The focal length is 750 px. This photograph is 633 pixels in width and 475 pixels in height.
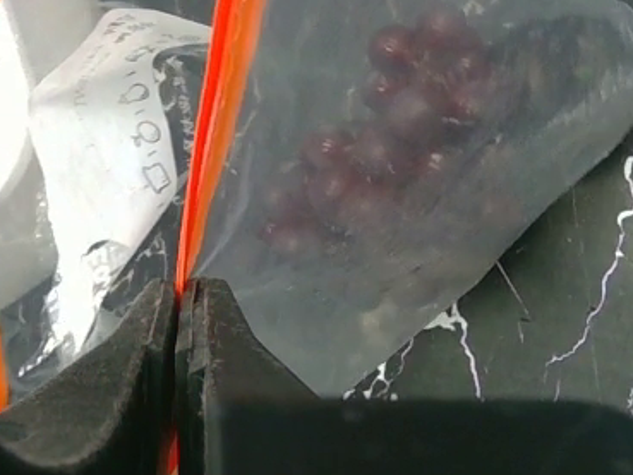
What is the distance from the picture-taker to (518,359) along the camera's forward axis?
355 millimetres

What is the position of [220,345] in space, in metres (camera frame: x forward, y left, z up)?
(0.105, 0.014, -0.015)

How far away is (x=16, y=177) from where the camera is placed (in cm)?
31.7

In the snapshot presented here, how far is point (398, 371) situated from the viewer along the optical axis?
1.239 feet

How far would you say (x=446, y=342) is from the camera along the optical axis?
370 millimetres

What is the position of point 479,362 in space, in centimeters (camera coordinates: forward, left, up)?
(36.2, -7.5, -5.8)

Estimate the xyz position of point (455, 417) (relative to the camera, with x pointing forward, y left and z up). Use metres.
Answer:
(0.035, -0.006, -0.008)

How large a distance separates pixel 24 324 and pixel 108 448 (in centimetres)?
46.7

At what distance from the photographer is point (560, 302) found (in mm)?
349

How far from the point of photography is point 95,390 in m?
0.087

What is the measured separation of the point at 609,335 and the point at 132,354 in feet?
0.930

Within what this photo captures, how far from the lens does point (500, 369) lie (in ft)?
1.173

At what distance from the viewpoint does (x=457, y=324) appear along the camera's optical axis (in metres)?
0.368

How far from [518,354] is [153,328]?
27.0 cm

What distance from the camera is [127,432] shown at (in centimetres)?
8.0
